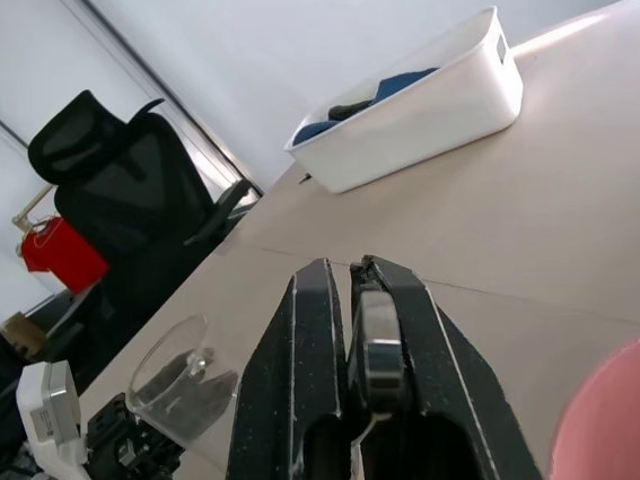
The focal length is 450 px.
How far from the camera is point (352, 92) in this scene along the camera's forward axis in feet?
1.868

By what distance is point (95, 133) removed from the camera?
1.074 metres

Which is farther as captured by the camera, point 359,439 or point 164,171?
point 164,171

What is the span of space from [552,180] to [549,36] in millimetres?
288

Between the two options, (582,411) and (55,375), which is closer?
(582,411)

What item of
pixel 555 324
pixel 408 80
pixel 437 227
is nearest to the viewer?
pixel 555 324

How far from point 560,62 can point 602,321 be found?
1.133ft

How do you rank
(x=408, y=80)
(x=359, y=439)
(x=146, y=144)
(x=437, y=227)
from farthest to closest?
(x=146, y=144)
(x=408, y=80)
(x=437, y=227)
(x=359, y=439)

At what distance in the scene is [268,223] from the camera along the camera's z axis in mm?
701

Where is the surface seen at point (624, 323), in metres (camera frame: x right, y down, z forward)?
(0.160, 0.044, 0.240)

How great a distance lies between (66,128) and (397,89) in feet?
2.949

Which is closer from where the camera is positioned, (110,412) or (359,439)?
(359,439)

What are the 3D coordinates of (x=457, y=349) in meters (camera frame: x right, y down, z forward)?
(0.020, 0.016, 0.067)

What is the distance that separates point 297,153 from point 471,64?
0.226 m

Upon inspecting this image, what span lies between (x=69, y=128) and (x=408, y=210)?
0.950m

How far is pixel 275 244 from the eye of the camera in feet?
2.029

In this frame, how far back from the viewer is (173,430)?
0.248 m

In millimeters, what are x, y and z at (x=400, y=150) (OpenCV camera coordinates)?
(87, -98, 492)

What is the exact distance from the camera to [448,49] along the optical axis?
0.483 m

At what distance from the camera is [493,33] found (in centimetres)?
42.1

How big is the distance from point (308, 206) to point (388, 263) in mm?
554

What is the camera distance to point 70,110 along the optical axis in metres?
1.030

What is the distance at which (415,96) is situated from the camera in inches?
17.32
